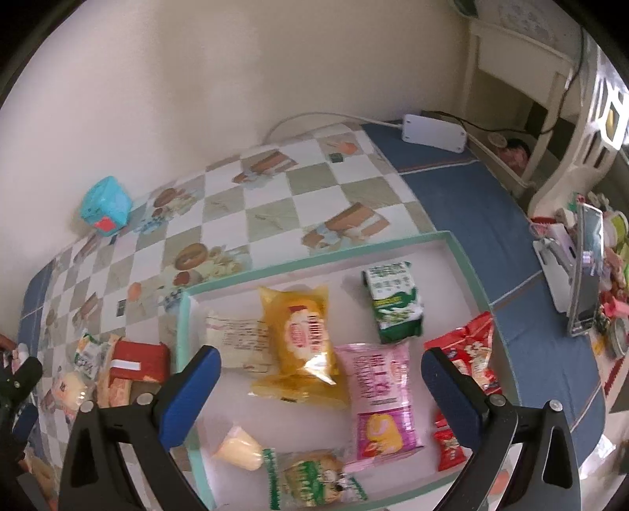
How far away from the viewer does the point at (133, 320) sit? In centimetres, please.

Around 24.7 cm.

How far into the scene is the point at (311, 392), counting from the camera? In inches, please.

6.9 in or so.

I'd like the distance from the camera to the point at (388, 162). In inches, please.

Roughly 13.3 in from the viewpoint.

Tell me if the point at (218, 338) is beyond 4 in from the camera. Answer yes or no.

yes

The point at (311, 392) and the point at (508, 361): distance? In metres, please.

About 0.179 m.

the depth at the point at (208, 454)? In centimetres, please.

16.6 cm from the camera.

